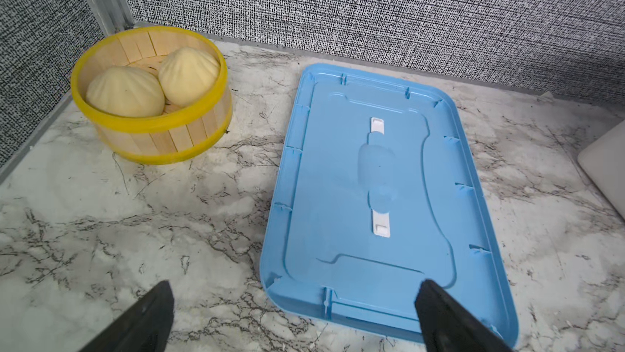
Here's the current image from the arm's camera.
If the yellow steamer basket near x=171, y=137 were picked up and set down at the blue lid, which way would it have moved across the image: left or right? right
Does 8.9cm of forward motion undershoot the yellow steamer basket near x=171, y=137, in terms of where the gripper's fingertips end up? yes
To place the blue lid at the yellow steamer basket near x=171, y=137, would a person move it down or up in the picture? up
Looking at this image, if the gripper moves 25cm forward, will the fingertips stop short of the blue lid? no
